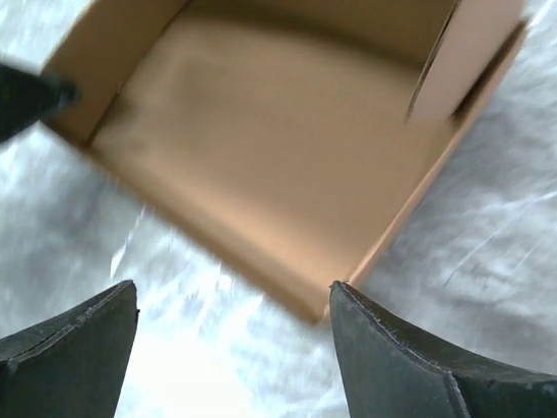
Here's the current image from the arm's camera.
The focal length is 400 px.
How far do the fingertips need to slide left or right to match up with the box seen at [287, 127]?

3.4 centimetres right

Along the tool's pointing axis, how far past the tip is the box?

17.2 centimetres

